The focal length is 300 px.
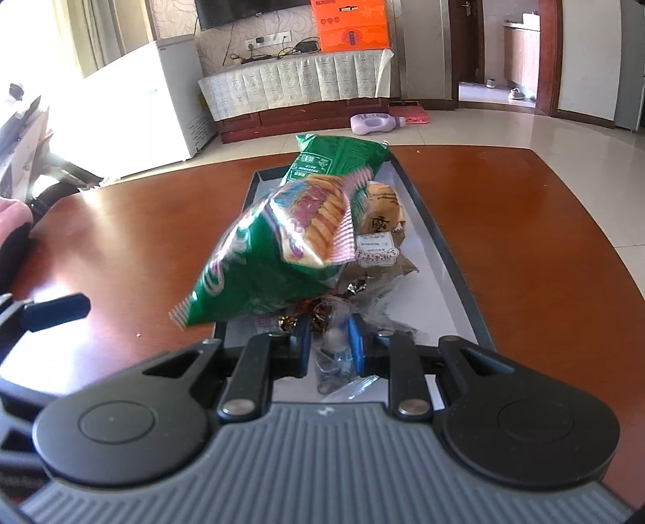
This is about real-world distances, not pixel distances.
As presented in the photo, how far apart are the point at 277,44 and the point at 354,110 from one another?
2.690 ft

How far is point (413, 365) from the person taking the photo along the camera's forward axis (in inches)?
2.86

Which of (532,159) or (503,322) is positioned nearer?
(503,322)

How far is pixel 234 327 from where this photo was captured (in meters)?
0.192

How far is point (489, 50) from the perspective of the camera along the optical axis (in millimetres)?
2497

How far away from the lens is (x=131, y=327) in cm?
24.8

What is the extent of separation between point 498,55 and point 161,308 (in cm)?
389.5

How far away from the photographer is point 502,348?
182mm

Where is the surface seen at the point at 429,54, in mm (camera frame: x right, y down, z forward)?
(720, -1395, 1703)

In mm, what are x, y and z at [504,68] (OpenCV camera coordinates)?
(2083, -2165, 2594)

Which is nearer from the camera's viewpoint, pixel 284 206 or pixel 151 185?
pixel 284 206

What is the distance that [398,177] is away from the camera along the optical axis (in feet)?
1.057

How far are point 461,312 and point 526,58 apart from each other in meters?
3.368

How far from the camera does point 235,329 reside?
0.191 metres

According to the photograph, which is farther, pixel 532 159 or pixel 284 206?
pixel 532 159

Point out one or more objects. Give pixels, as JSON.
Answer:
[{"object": "clear wrapper", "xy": [334, 358]}]

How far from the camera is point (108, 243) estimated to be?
376 millimetres

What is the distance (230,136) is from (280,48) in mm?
761
